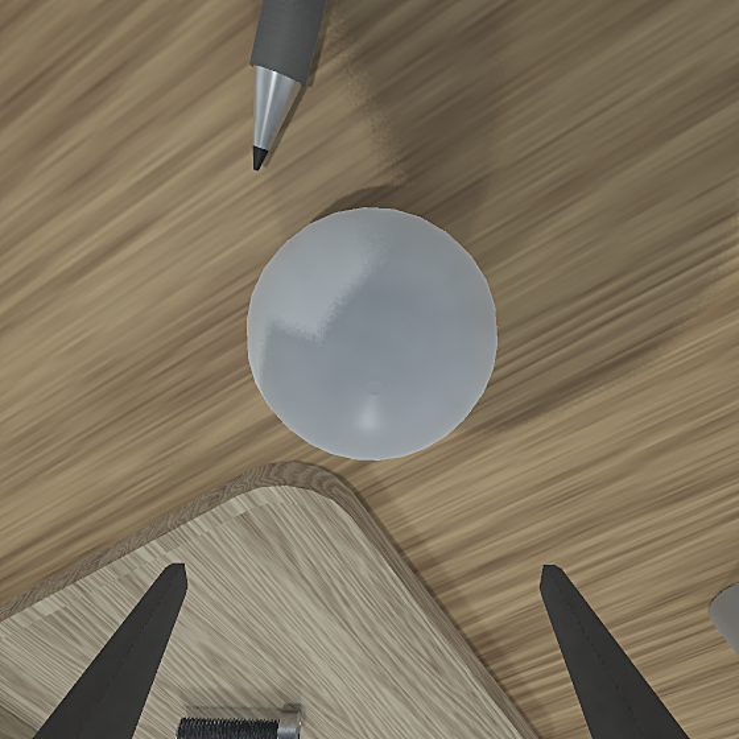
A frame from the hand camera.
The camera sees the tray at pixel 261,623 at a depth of 0.225 m.
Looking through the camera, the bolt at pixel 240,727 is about 0.239 m away.
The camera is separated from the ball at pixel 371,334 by 0.102 m.
